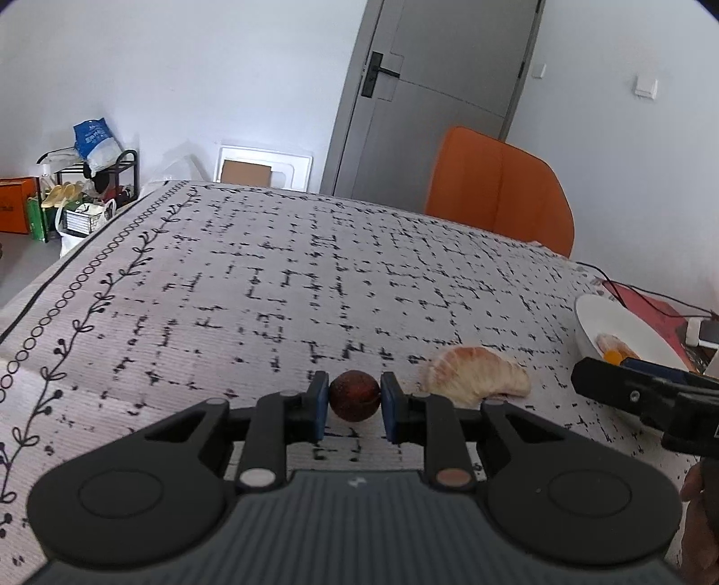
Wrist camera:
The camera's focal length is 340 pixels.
distant one of the small dark red round fruit @ <353, 394>, the peeled pomelo segment @ <476, 377>	peeled pomelo segment
point <183, 174> distance from lens (cm)	127.5
the orange chair @ <499, 189> z distance from camera (cm)	74.2
closer one (point <639, 274>, point <466, 82>)	point <639, 274>
distance from point <288, 219> to the orange chair @ <499, 189> (cm)	61.0
point <252, 425> camera range (cm)	8.1
true distance point <639, 274> to the small dark red round fruit @ <353, 394> (cm)	107.7
the peeled pomelo segment @ <476, 377> to point <183, 174> dist (cm)	150.4
